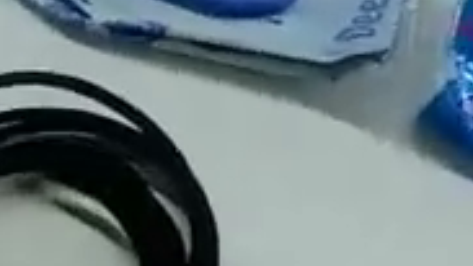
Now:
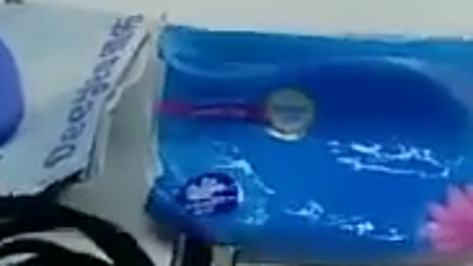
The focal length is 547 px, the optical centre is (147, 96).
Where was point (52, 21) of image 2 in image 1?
out of view
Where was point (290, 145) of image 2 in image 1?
out of view
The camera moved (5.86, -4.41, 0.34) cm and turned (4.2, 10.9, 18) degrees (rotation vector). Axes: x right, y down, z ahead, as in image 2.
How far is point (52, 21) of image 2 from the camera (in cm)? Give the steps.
In image 1: out of view, so can't triangulate
Depth ≈ 25.3 cm
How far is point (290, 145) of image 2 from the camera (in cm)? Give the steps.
In image 1: out of view, so can't triangulate
Depth ≈ 18.1 cm
